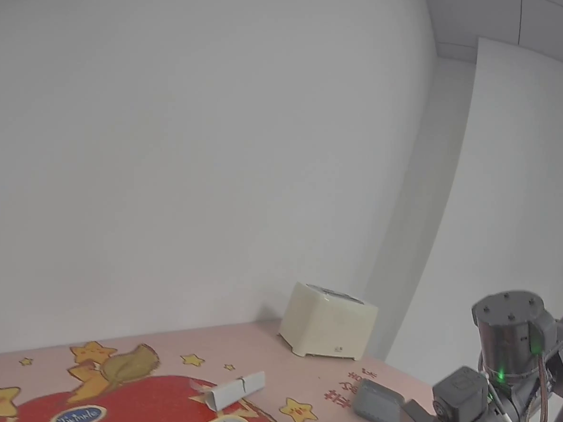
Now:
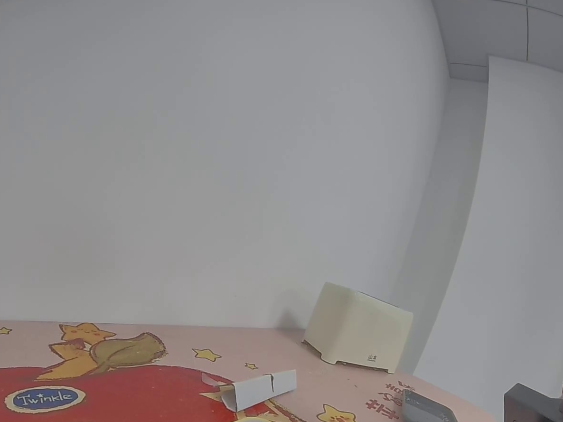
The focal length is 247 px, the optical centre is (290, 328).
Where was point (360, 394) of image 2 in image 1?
[321, 385]
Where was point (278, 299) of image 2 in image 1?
[255, 296]
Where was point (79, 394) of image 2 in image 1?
[102, 410]
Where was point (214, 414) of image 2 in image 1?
[200, 414]
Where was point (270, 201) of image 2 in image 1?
[242, 212]
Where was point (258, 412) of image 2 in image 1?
[233, 409]
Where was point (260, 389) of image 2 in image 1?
[233, 392]
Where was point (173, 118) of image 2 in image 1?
[145, 153]
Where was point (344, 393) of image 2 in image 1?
[307, 386]
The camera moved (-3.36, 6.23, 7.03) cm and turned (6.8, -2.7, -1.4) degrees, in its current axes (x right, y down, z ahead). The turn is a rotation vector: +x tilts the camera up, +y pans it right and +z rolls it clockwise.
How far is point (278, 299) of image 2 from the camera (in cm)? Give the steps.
Same point in image 1: (255, 296)
Lens distortion: small
With the camera's turn undone = (255, 296) rotated by (-6.8, 2.7, 1.4) degrees = (267, 325)
Shift in y = 325 - 299 = 26 px
Pixels from centre = 325 - 328 = -3 px
Depth = (focal length * move down - pixels from centre * move ahead) / shift = (247 * 6.23 - (-3) * 7.03) / 26 = (1538.81 - (-21.09)) / 26 = 1559.9 / 26 = 60.0 cm
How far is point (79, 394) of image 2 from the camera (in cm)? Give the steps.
Same point in image 1: (102, 410)
Lens distortion: too large to triangulate
Depth by eye ≈ 16.2 cm
